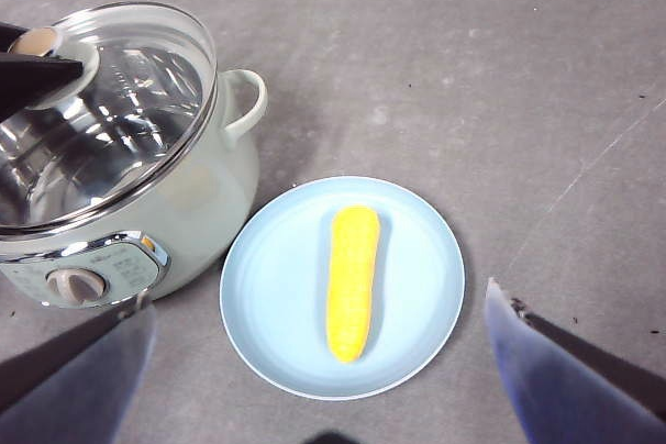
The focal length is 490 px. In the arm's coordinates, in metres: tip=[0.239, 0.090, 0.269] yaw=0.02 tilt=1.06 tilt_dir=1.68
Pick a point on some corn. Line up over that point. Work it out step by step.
Corn: at (356, 225)
Spot straight below the gripper: below the image
Error right in the image ≈ -0.001 m
Error up in the image ≈ 0.184 m
Image right, in the arm's axes = (cos(yaw), sin(yaw)) = (cos(0.02), sin(0.02)) = (1.000, 0.020)
Image up, in the arm's axes = (-sin(yaw), cos(yaw)) = (-0.020, 1.000)
Move = error right * image right + error up * image up = -0.001 * (1.000, 0.020) + 0.184 * (-0.020, 1.000) = (-0.005, 0.184) m
New position = tip + move = (0.239, 0.090) + (-0.005, 0.184) = (0.234, 0.274) m
Distance to move = sqrt((-0.005)^2 + 0.184^2) = 0.184 m
Already lined up (within 0.02 m)? 0.184 >= 0.02, so no
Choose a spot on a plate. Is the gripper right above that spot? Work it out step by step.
Plate: at (276, 267)
Spot straight below the gripper: below the image
Error right in the image ≈ -0.076 m
Error up in the image ≈ 0.173 m
Image right, in the arm's axes = (cos(yaw), sin(yaw)) = (cos(0.02), sin(0.02)) = (1.000, 0.020)
Image up, in the arm's axes = (-sin(yaw), cos(yaw)) = (-0.020, 1.000)
Move = error right * image right + error up * image up = -0.076 * (1.000, 0.020) + 0.173 * (-0.020, 1.000) = (-0.079, 0.171) m
New position = tip + move = (0.239, 0.090) + (-0.079, 0.171) = (0.160, 0.261) m
Distance to move = sqrt((-0.079)^2 + 0.171^2) = 0.188 m
Lined up (within 0.02 m)? 0.188 >= 0.02, so no
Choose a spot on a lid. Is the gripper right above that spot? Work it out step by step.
Lid: at (76, 152)
Spot straight below the gripper: below the image
Error right in the image ≈ -0.274 m
Error up in the image ≈ 0.290 m
Image right, in the arm's axes = (cos(yaw), sin(yaw)) = (cos(0.02), sin(0.02)) = (1.000, 0.020)
Image up, in the arm's axes = (-sin(yaw), cos(yaw)) = (-0.020, 1.000)
Move = error right * image right + error up * image up = -0.274 * (1.000, 0.020) + 0.290 * (-0.020, 1.000) = (-0.280, 0.285) m
New position = tip + move = (0.239, 0.090) + (-0.280, 0.285) = (-0.041, 0.375) m
Distance to move = sqrt((-0.280)^2 + 0.285^2) = 0.400 m
Lined up (within 0.02 m)? 0.400 >= 0.02, so no
